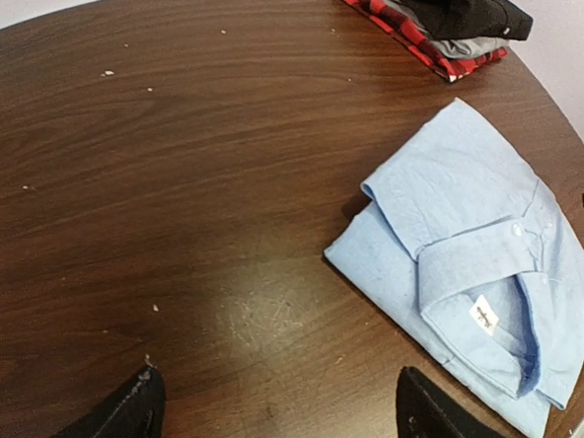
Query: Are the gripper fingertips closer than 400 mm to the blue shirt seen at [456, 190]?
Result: yes
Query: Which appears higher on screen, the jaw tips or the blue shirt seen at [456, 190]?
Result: the blue shirt seen at [456, 190]
